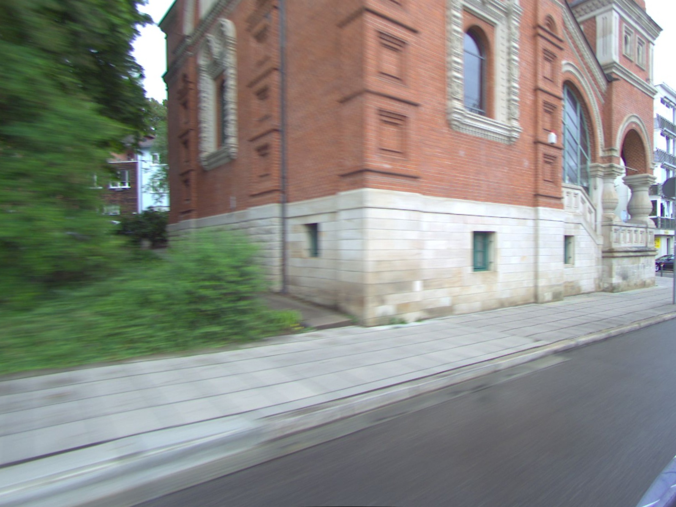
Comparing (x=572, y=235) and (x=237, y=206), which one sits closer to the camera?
(x=237, y=206)

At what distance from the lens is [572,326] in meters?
8.15

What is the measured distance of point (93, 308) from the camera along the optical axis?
5722 millimetres

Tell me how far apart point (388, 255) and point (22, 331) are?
5676mm

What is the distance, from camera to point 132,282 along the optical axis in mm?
6051

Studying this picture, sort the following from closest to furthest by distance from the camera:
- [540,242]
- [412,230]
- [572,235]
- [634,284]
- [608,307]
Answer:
[412,230] < [608,307] < [540,242] < [572,235] < [634,284]

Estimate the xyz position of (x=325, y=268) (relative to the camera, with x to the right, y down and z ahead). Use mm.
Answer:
(-277, 324, 9148)

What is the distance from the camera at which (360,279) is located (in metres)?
7.98

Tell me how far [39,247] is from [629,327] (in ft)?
34.2

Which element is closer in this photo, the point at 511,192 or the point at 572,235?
the point at 511,192

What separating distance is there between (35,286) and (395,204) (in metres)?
5.85

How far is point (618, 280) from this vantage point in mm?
14797

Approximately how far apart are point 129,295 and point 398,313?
4.75 meters

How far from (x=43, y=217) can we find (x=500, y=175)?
954 cm

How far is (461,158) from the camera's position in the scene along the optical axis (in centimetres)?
967

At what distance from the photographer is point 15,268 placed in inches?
224

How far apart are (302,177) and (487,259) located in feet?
16.9

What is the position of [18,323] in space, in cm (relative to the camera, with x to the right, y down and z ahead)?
(-380, 80, 514)

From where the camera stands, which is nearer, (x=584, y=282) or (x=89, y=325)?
(x=89, y=325)

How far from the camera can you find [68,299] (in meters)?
5.77

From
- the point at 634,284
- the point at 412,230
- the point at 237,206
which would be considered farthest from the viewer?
the point at 634,284

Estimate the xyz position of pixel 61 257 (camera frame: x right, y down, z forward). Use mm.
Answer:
(-3807, 57, 5918)

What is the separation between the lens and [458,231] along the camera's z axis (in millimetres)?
9617
